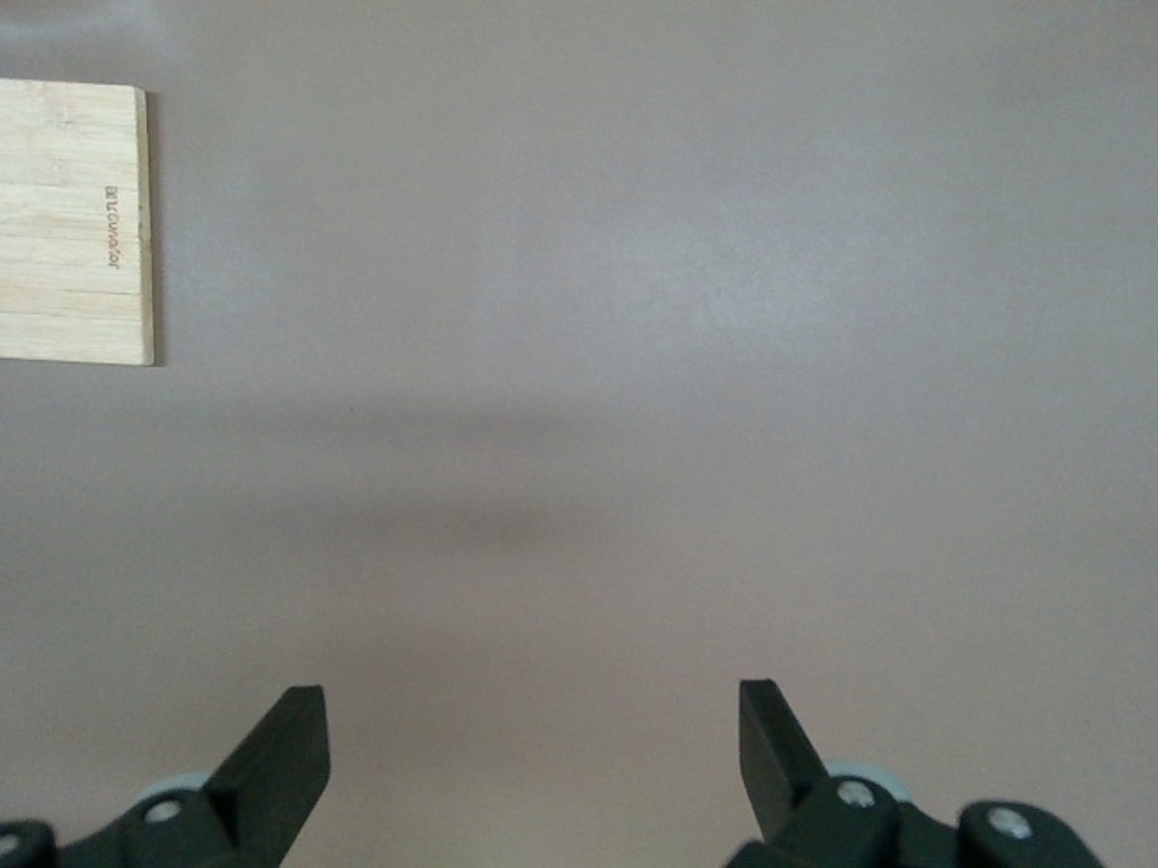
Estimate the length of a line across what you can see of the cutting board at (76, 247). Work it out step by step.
True size: about 23.5 cm
Edge pixels: (76, 84), (76, 360)
Apparent size = 360 - 84 = 276 px
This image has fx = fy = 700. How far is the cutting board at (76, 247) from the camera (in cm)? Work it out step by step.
Depth = focal length * true size / apparent size = 700 * 23.5 / 276 = 59.6 cm
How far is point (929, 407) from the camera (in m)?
0.614
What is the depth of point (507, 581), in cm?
65.3
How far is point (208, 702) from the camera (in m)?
0.683
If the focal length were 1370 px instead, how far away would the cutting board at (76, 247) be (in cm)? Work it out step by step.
Depth = focal length * true size / apparent size = 1370 * 23.5 / 276 = 116.6 cm
